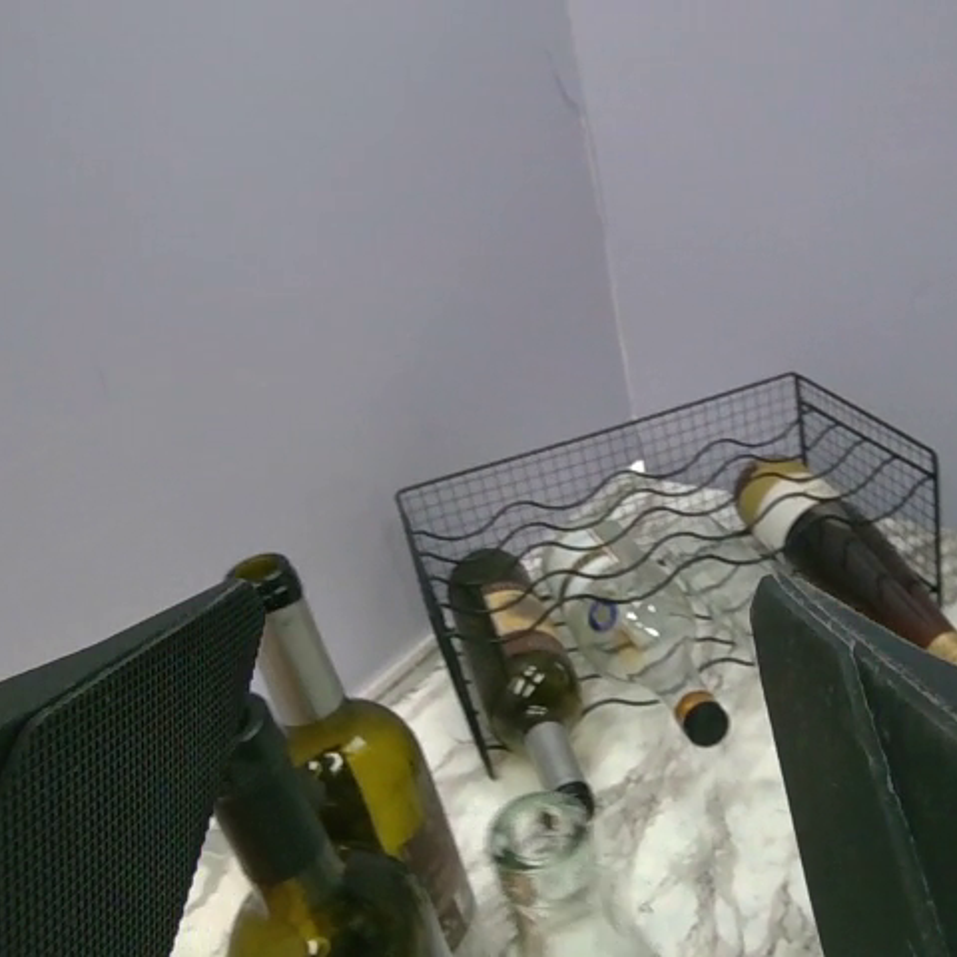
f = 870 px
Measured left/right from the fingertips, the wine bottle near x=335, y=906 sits six centimetres left.
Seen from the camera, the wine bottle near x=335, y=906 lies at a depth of twenty-eight centimetres.
